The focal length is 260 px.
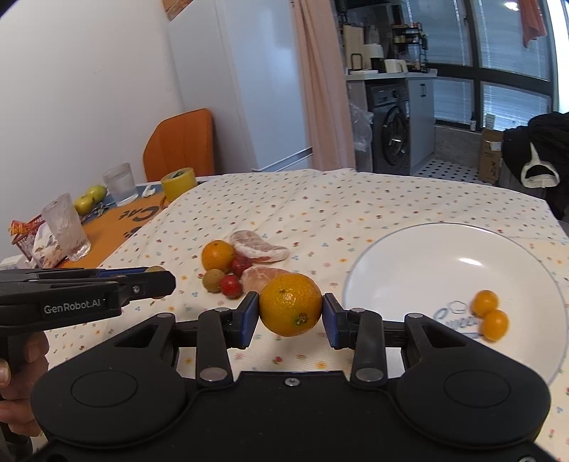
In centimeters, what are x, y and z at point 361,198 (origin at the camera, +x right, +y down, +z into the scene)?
(10.5, -5.5, 39.2)

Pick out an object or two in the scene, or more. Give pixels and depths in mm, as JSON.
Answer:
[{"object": "white plate", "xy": [409, 270], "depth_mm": 237}]

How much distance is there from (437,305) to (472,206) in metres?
0.216

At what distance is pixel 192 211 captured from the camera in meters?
0.460

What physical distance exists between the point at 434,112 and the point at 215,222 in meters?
2.535

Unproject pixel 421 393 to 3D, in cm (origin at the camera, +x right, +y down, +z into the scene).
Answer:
(2.8, 3.5, 4.6)

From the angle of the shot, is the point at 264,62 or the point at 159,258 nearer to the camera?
the point at 159,258

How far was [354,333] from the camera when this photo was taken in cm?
9.4

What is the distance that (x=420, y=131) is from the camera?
1.975 meters

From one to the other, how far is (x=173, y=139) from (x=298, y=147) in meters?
0.595

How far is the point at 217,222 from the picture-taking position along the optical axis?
0.412 m

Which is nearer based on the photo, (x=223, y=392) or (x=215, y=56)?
(x=223, y=392)

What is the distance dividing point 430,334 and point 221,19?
1.087m

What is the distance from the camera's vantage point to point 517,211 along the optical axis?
30.0 cm

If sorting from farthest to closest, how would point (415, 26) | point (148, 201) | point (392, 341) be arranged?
point (415, 26) → point (148, 201) → point (392, 341)

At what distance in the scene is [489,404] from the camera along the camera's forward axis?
0.036 metres

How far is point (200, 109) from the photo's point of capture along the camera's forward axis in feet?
3.435

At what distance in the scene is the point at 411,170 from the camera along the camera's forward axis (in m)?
2.011
